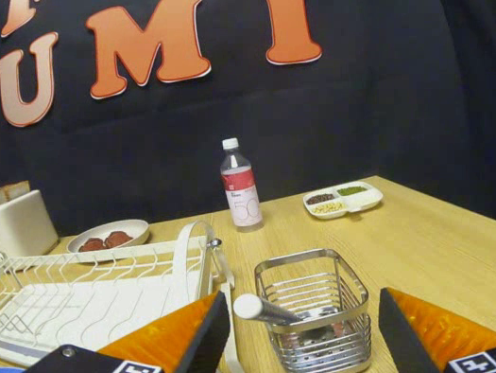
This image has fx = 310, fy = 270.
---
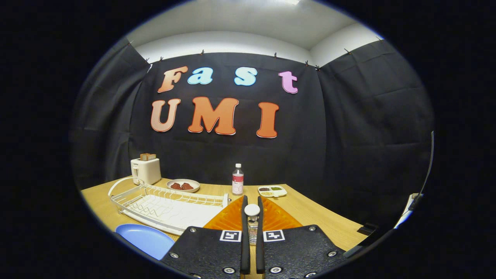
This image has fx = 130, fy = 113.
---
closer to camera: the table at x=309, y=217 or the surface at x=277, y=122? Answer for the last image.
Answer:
the table at x=309, y=217
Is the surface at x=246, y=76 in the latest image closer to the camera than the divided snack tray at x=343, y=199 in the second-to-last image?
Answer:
no
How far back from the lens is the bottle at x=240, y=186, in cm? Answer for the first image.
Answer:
about 55.4cm
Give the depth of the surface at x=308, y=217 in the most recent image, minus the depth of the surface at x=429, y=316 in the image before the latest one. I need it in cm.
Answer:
26.2cm
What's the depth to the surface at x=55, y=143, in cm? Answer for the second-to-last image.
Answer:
about 78.1cm
